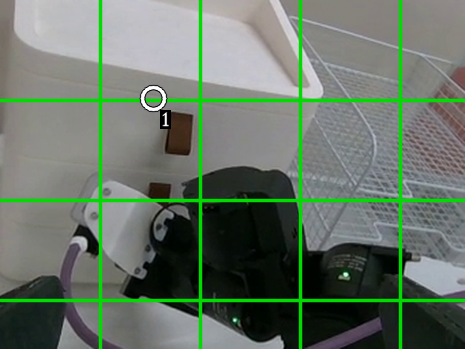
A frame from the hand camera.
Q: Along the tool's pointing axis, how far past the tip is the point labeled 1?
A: 27.3 centimeters
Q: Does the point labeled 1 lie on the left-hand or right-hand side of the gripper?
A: Left
